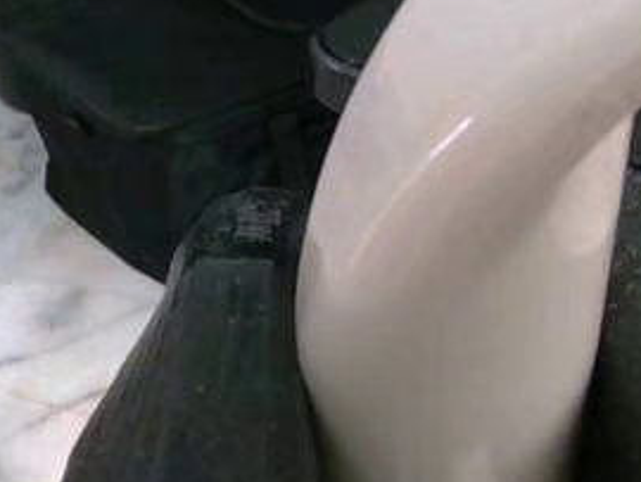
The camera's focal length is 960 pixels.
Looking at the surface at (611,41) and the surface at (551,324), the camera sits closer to the surface at (551,324).
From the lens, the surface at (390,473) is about 0.07m away.
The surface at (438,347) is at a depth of 0.06m.
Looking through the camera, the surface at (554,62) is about 0.08m away.
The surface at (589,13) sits 0.08m from the camera.
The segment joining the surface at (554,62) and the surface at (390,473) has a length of 0.04m.
